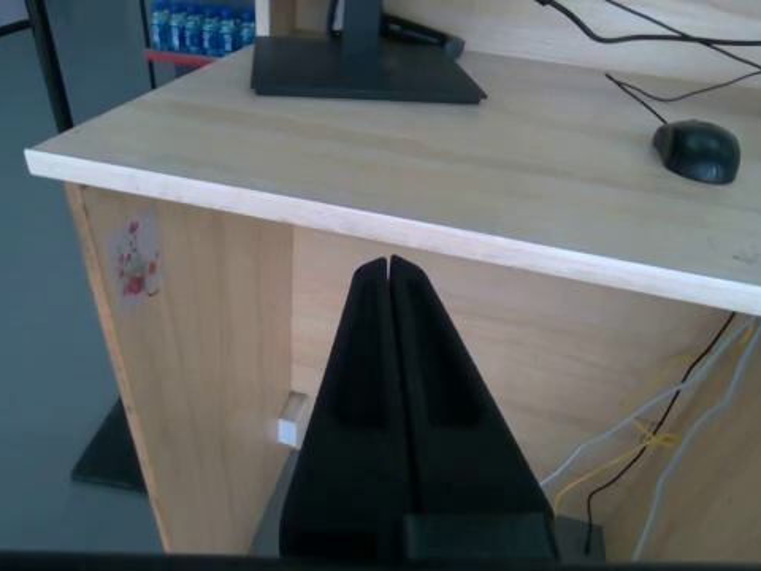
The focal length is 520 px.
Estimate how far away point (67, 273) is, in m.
1.720
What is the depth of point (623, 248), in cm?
30.1
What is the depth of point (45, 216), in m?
1.918
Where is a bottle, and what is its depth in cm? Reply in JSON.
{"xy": [210, 30], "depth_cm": 194.5}
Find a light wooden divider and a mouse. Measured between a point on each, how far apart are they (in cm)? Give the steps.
Light wooden divider: pixel (198, 341), depth ≈ 60.7 cm
Mouse: pixel (695, 143), depth ≈ 40.1 cm
Gap in the image plane ≈ 48.0 cm
Depth gap = 60.7 − 40.1 = 20.6 cm
Distance = √(gap in the image plane² + depth gap²) = √(48.0² + 20.6²) = 52.2 cm
